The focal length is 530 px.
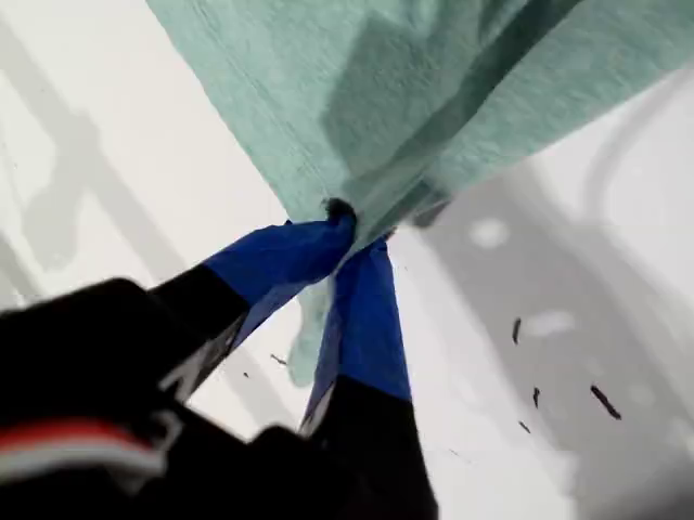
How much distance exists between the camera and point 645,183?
164 mm

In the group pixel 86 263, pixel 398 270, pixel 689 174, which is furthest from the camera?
pixel 86 263

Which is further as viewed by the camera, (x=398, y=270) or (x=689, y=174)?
(x=398, y=270)

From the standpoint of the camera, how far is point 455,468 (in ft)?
0.84

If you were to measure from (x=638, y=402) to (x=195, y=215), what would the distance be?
21.2 cm

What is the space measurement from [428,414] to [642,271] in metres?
0.12

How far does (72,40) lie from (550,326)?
25.5 cm

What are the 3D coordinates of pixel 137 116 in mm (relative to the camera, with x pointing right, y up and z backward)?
(-101, 71, -262)

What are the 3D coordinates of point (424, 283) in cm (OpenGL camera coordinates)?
(3.4, -0.9, -21.9)

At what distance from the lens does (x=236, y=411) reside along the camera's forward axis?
0.33m

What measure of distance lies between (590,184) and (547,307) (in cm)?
4.9

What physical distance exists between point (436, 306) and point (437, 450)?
81 millimetres

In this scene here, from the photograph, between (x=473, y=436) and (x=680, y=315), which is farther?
(x=473, y=436)

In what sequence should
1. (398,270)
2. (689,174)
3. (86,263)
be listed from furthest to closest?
1. (86,263)
2. (398,270)
3. (689,174)

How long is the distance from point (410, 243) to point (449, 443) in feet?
0.34

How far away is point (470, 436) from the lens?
0.798ft

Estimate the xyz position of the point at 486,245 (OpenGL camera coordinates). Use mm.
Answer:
(53, 6, -199)

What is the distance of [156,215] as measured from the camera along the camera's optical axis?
0.29m

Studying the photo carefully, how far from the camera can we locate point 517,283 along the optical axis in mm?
199

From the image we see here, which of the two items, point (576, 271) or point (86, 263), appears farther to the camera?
point (86, 263)

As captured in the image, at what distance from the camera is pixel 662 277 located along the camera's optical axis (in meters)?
0.17

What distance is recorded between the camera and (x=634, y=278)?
7.02 inches

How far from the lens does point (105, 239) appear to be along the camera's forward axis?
0.32 meters
